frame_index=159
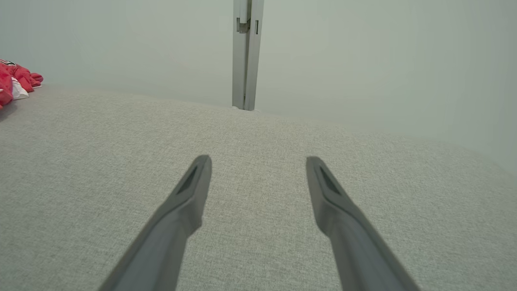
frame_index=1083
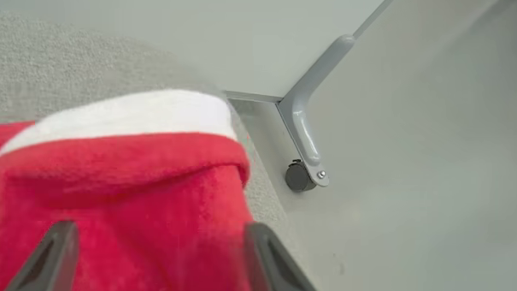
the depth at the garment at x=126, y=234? 12.6 cm
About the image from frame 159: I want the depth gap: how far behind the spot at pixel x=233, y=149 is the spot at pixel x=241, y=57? 37.2 cm
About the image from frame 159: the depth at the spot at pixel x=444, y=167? 35.9 cm
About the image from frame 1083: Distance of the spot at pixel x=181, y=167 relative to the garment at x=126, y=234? 2.8 cm
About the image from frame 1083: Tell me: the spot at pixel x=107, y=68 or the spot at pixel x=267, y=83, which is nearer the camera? the spot at pixel x=107, y=68
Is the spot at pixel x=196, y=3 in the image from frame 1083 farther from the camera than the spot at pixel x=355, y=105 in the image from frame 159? no
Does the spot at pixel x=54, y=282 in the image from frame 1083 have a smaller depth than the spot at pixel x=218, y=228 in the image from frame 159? yes
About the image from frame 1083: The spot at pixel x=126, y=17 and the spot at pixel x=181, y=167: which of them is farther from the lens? the spot at pixel x=126, y=17
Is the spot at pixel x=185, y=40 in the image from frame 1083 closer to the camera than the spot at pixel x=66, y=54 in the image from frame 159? yes
